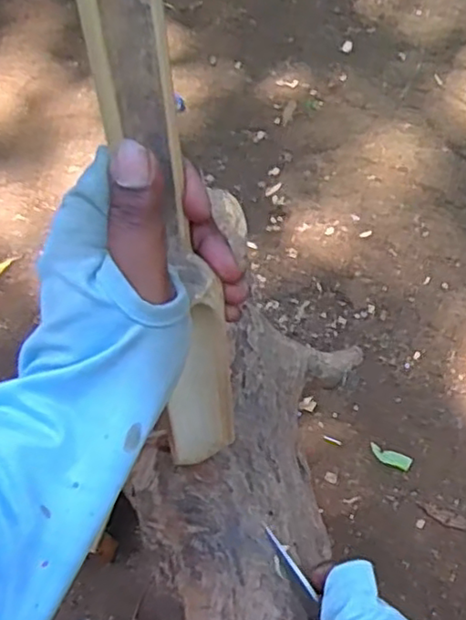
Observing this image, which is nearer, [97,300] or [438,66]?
[97,300]

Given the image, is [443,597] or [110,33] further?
[443,597]

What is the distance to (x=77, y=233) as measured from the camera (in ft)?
0.90

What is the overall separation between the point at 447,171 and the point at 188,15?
0.73 meters

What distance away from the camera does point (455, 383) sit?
1114 mm

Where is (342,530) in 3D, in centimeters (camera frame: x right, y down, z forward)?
(17.3, 34.9, 99.7)

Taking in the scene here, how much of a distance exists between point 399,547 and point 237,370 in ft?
2.14

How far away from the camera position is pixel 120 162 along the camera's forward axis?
0.855ft

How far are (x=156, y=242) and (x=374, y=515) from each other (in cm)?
85.7

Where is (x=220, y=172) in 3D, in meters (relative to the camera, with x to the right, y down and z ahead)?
(-0.026, -0.278, 1.368)

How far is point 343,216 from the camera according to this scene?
4.143 ft

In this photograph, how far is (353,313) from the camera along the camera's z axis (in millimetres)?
1169

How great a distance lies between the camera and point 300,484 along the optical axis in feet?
1.52

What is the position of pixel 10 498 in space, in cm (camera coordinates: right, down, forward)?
(-8.8, 7.5, 25.4)

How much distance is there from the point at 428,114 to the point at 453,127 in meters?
0.06

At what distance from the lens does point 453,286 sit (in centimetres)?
119.4

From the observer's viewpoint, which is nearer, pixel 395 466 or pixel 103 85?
pixel 103 85

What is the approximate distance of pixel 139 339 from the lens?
0.26m

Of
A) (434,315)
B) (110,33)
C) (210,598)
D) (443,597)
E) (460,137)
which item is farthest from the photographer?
(460,137)

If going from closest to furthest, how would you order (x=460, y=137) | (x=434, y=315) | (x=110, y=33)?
(x=110, y=33) → (x=434, y=315) → (x=460, y=137)

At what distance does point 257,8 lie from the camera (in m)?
1.60

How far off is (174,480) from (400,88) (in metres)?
1.25
